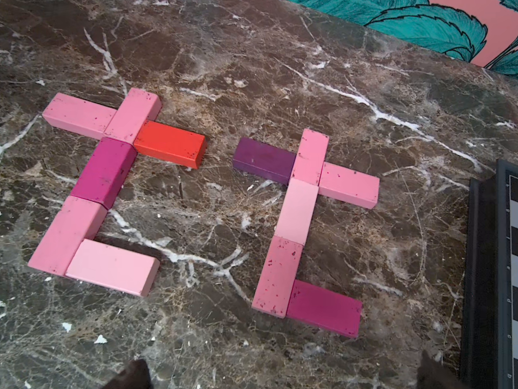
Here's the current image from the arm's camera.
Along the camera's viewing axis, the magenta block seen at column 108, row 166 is 24cm out.
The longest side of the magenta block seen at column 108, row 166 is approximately 6cm.
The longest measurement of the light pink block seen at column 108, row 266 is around 6cm.
